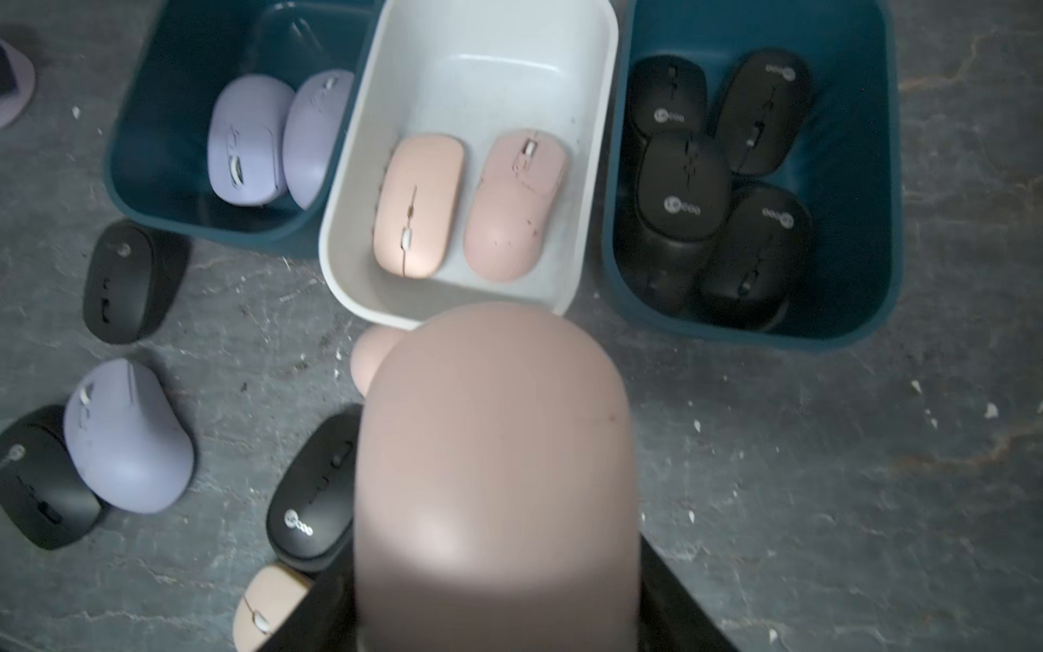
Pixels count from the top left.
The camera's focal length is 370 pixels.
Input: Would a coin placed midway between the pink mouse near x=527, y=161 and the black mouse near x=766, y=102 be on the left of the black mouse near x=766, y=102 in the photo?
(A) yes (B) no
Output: (A)
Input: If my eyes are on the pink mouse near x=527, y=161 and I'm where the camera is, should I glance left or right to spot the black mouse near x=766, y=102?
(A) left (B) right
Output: (B)
